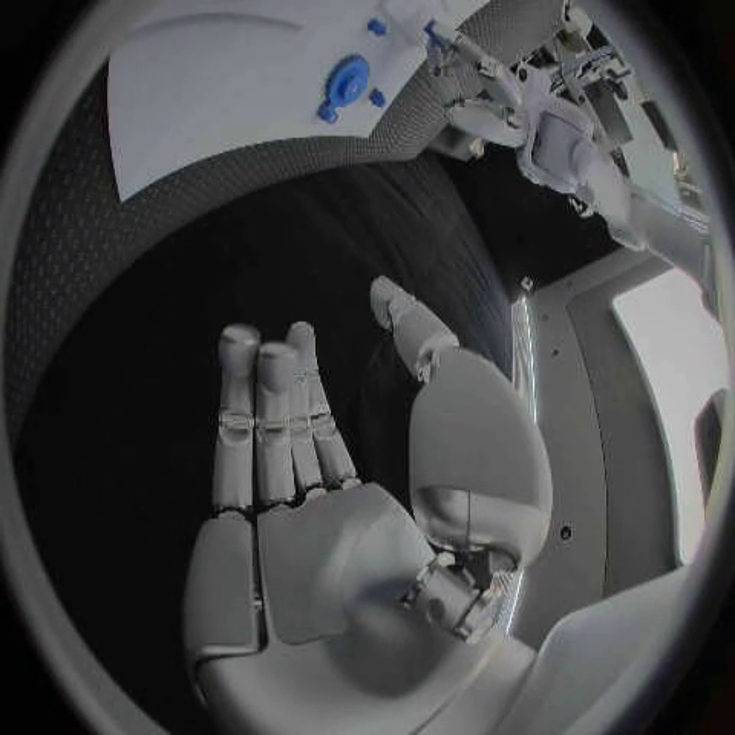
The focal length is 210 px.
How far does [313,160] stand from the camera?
26.7 centimetres

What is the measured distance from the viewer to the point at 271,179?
235 mm

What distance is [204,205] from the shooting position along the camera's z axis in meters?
0.171

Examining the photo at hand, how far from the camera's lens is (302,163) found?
254 millimetres

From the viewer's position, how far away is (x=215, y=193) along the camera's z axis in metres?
0.171

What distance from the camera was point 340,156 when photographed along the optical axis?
1.035 ft
